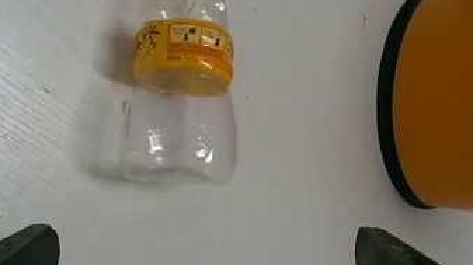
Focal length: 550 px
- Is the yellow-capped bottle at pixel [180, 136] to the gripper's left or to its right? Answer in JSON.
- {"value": "left"}
